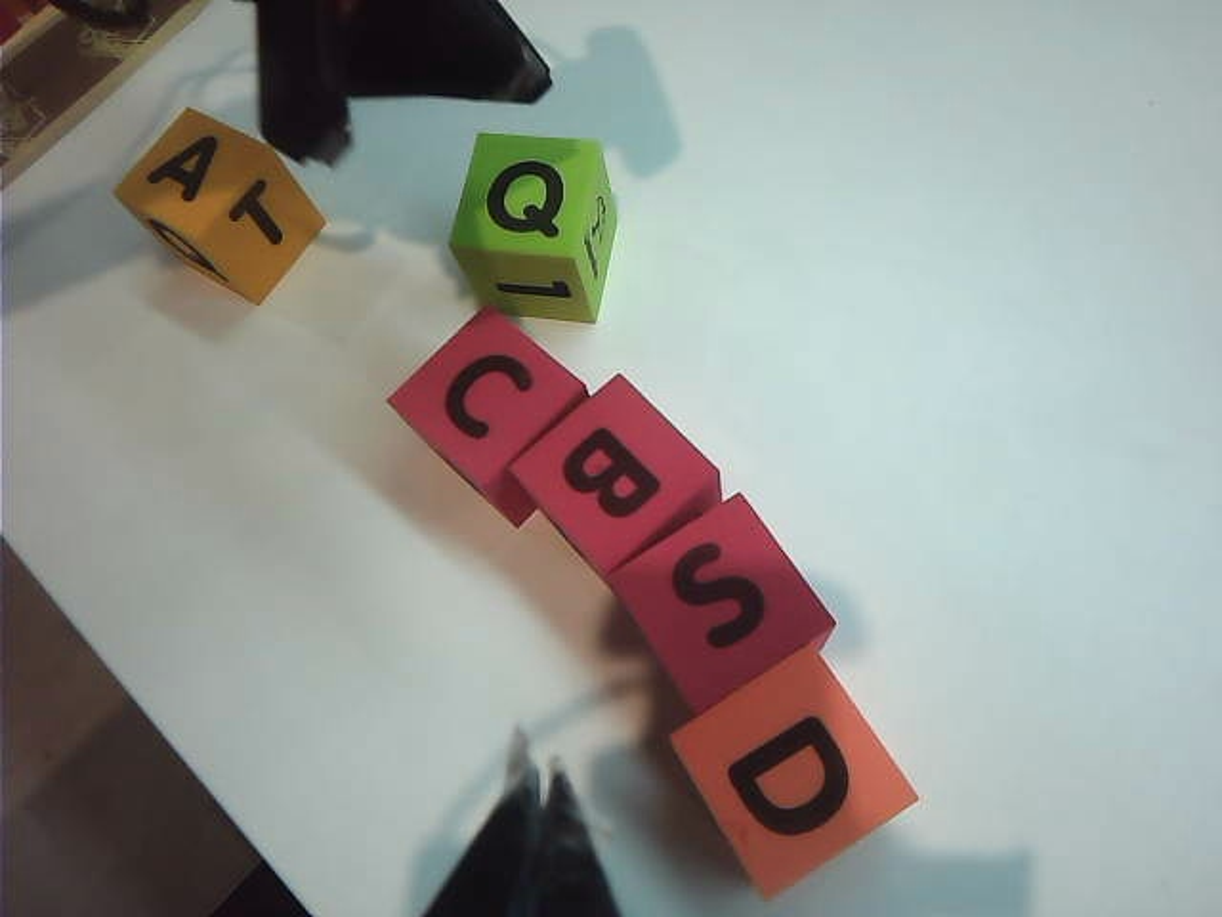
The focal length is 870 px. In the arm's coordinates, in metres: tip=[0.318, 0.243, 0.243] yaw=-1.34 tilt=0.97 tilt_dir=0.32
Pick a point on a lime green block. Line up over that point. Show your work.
Lime green block: at (531, 234)
Where the gripper would land: (676, 827)
Offset right in the image ≈ -0.050 m
Offset up in the image ≈ 0.201 m
Image right, in the arm's axes = (cos(yaw), sin(yaw)) = (cos(-1.34), sin(-1.34)) = (0.229, -0.973)
Image up, in the arm's axes = (-sin(yaw), cos(yaw)) = (0.973, 0.229)
Move = offset right × image right + offset up × image up = -0.050 × (0.229, -0.973) + 0.201 × (0.973, 0.229) = (0.184, 0.095) m
Goal = tip + move = (0.318, 0.243) + (0.184, 0.095) = (0.502, 0.338) m
Distance to move = √(0.184² + 0.095²) = 0.207 m
Lined up before moving (within 0.02 m)? 0.207 ≥ 0.02, so no
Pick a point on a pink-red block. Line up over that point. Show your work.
Pink-red block: at (489, 392)
Where the gripper would land: (676, 827)
Offset right in the image ≈ -0.061 m
Offset up in the image ≈ 0.137 m
Image right, in the arm's axes = (cos(yaw), sin(yaw)) = (cos(-1.34), sin(-1.34)) = (0.229, -0.973)
Image up, in the arm's axes = (-sin(yaw), cos(yaw)) = (0.973, 0.229)
Move = offset right × image right + offset up × image up = -0.061 × (0.229, -0.973) + 0.137 × (0.973, 0.229) = (0.119, 0.091) m
Goal = tip + move = (0.318, 0.243) + (0.119, 0.091) = (0.437, 0.334) m
Distance to move = √(0.119² + 0.091²) = 0.150 m
Lined up before moving (within 0.02 m)? 0.150 ≥ 0.02, so no
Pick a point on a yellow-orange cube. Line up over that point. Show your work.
Yellow-orange cube: at (214, 191)
Where the gripper would land: (676, 827)
Offset right in the image ≈ -0.180 m
Offset up in the image ≈ 0.229 m
Image right, in the arm's axes = (cos(yaw), sin(yaw)) = (cos(-1.34), sin(-1.34)) = (0.229, -0.973)
Image up, in the arm's axes = (-sin(yaw), cos(yaw)) = (0.973, 0.229)
Move = offset right × image right + offset up × image up = -0.180 × (0.229, -0.973) + 0.229 × (0.973, 0.229) = (0.182, 0.228) m
Goal = tip + move = (0.318, 0.243) + (0.182, 0.228) = (0.500, 0.471) m
Distance to move = √(0.182² + 0.228²) = 0.292 m
Lined up before moving (within 0.02 m)? 0.292 ≥ 0.02, so no
